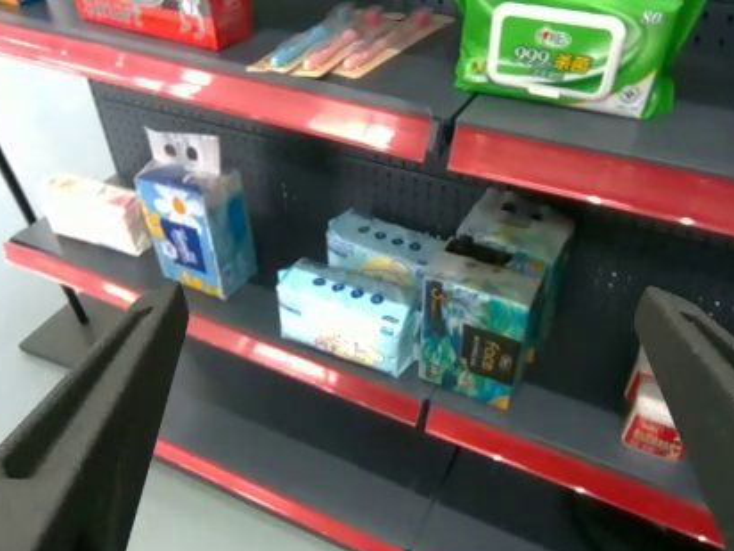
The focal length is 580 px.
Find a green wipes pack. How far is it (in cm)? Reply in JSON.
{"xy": [563, 52], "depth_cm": 51.4}
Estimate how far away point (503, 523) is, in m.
1.06
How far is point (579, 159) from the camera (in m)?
0.50
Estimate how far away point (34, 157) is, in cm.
216.7
